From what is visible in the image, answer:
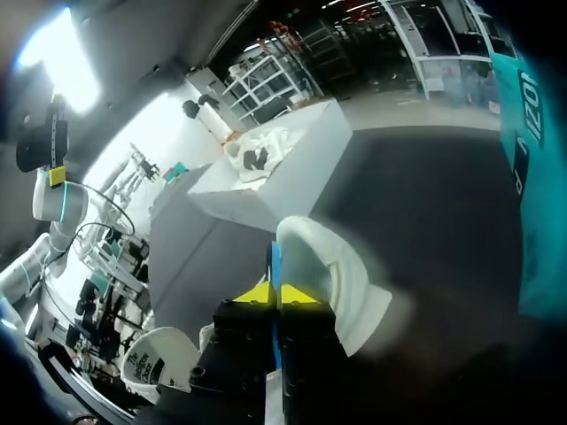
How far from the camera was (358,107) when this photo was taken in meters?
2.352

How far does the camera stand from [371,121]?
1866 mm

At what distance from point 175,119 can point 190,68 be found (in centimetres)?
162.6

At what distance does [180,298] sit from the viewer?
0.365 m

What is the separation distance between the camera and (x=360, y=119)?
6.742ft

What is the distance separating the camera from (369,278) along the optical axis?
174 mm

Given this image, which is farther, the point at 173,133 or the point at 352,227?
the point at 173,133

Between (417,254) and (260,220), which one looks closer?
(417,254)

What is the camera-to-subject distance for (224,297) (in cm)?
28.6

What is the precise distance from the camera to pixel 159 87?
3.147 m

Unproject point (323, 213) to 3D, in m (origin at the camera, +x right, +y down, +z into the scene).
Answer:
(0.070, -0.002, 0.280)

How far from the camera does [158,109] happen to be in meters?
3.306

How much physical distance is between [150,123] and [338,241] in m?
4.903

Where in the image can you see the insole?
[275,258]

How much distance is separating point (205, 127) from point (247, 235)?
4623 mm

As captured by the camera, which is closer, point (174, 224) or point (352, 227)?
point (352, 227)

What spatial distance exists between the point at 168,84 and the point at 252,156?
502.5 centimetres

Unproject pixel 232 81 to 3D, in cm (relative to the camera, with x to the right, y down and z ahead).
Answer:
(-119.7, -353.5, 392.2)
